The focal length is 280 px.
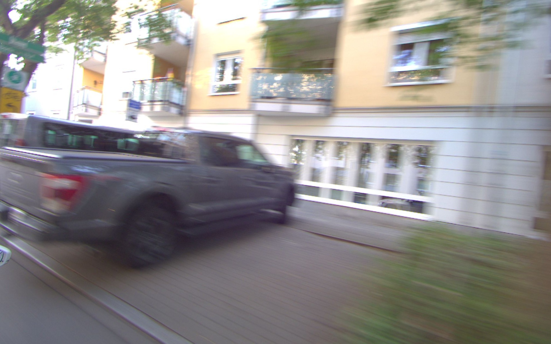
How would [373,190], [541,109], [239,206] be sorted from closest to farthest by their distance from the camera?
1. [541,109]
2. [239,206]
3. [373,190]

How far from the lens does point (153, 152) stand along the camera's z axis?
4987 mm

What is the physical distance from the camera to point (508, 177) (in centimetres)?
651

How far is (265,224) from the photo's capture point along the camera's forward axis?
22.6ft

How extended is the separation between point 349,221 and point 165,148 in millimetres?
5500

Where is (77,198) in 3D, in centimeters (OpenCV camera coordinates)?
(-208, 19, 296)

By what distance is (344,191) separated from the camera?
871cm

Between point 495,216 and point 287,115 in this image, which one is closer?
point 495,216

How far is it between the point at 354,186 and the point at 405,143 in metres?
1.83

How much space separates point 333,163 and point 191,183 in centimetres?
561

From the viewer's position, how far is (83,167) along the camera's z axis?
10.1ft

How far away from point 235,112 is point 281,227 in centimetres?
567

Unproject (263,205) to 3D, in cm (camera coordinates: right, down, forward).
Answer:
(-27, 52, 590)

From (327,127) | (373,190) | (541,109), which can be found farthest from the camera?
(327,127)

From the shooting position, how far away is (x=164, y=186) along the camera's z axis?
3852 millimetres

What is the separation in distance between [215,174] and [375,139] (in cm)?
535

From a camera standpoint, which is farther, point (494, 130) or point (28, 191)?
point (494, 130)

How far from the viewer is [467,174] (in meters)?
6.92

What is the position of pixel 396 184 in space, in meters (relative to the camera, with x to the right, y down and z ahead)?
(3.34, 0.12, 7.91)

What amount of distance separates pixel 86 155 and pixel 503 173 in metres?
8.28

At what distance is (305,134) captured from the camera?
30.2ft

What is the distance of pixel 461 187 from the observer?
699 cm

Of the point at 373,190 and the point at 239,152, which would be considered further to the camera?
the point at 373,190
